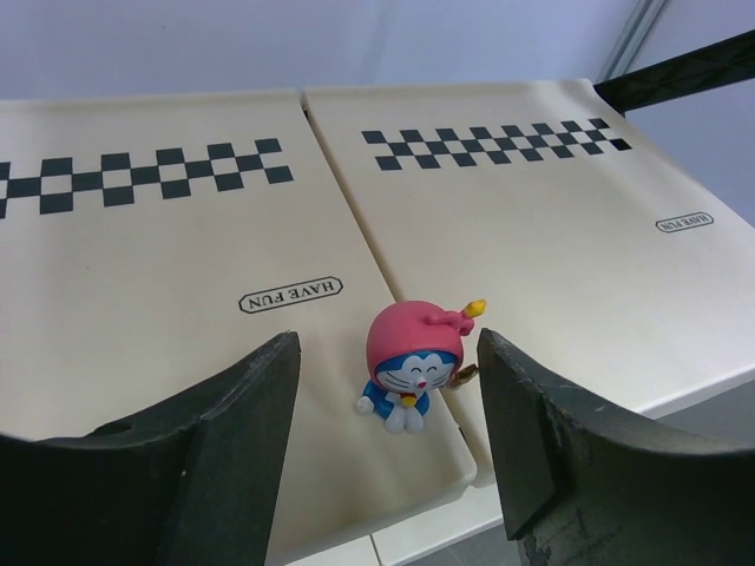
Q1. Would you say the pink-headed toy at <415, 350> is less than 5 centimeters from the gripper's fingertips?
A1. yes

